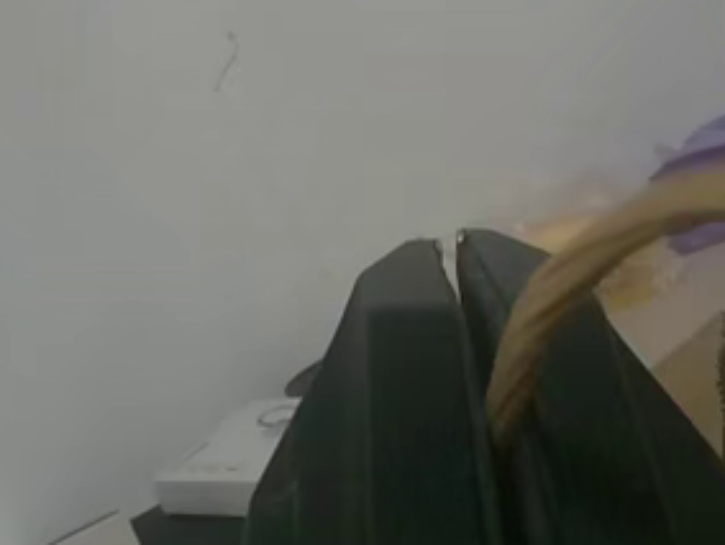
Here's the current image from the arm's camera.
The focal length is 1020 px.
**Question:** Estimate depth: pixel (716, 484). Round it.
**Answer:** Roughly 6 cm

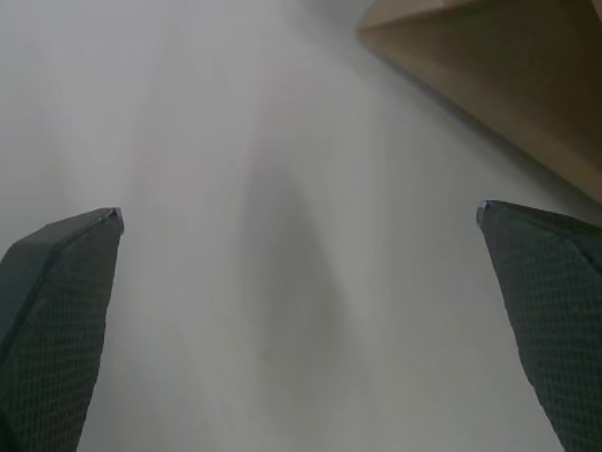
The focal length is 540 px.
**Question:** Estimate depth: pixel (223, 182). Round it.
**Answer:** Roughly 16 cm

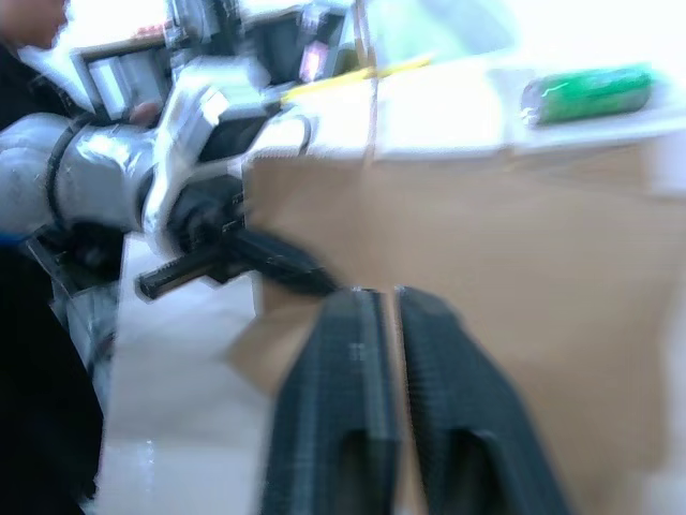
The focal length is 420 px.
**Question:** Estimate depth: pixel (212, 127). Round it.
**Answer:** Roughly 20 cm

